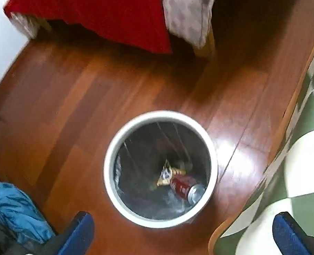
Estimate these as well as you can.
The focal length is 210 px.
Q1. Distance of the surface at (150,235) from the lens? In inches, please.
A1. 24 inches

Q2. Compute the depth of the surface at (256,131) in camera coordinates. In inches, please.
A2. 25 inches

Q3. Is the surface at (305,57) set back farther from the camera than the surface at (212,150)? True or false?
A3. true

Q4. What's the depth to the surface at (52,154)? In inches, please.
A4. 35 inches

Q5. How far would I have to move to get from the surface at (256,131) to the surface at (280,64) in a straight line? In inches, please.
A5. 13 inches

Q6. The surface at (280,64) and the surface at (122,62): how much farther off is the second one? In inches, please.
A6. 10 inches

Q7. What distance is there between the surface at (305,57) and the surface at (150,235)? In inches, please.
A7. 35 inches

